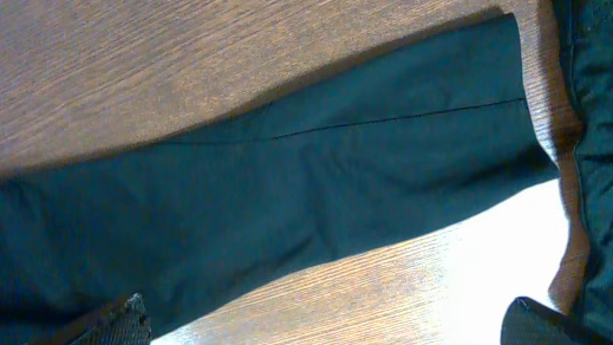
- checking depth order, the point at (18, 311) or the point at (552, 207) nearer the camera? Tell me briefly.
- The closer one is the point at (552, 207).
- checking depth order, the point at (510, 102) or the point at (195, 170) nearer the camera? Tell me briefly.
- The closer one is the point at (510, 102).
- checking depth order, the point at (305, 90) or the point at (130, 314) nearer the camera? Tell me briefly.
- The closer one is the point at (130, 314).
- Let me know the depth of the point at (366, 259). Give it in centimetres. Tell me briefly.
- Approximately 30.5 centimeters.
